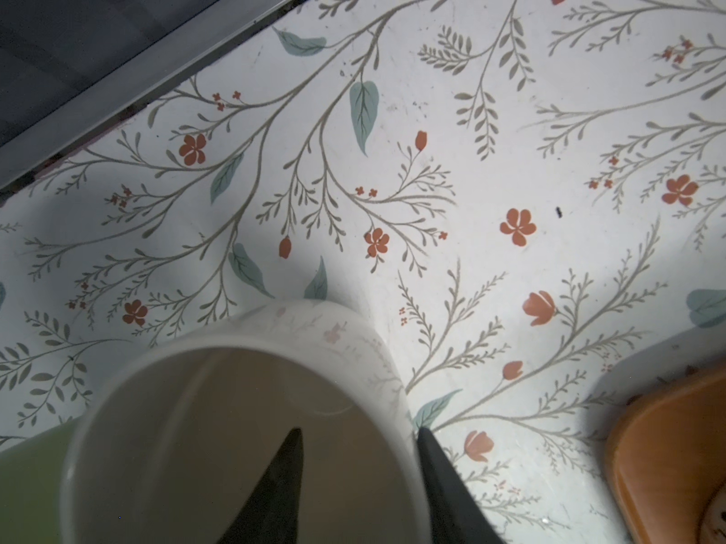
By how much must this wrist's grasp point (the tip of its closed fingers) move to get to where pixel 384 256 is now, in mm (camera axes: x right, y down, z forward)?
(13, -58, 66)

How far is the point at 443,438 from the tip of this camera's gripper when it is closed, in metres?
0.09

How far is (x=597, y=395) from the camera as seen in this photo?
0.16 m

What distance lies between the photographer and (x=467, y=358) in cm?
16.0

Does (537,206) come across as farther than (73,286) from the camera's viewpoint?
No

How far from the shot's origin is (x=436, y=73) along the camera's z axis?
0.15m

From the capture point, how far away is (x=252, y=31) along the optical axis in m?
0.16

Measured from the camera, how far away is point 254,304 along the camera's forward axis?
167 millimetres

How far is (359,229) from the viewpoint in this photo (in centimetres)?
16.0

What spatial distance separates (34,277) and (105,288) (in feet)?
0.15

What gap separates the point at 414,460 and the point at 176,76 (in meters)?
0.20

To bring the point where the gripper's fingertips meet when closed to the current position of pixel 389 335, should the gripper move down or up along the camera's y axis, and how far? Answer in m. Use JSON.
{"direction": "up", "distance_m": 0.020}

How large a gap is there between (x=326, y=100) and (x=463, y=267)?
0.350ft

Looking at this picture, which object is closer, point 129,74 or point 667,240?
point 667,240

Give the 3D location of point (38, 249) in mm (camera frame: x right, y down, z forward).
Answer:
(-190, -12, 175)

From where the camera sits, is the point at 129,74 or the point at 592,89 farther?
the point at 129,74

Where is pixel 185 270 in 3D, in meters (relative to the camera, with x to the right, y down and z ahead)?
(-0.099, -0.001, 0.169)

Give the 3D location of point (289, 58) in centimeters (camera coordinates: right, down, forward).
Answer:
(-3.8, -10.3, 15.7)

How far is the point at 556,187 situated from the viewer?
15.1 cm

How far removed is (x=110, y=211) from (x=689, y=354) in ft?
1.01

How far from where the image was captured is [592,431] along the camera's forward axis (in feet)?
0.51

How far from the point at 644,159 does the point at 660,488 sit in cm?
15.0

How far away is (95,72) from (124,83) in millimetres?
29

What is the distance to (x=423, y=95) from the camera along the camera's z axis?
0.15 meters

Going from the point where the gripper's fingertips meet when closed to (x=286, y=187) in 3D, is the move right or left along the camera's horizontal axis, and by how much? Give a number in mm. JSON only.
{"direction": "left", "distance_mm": 38}
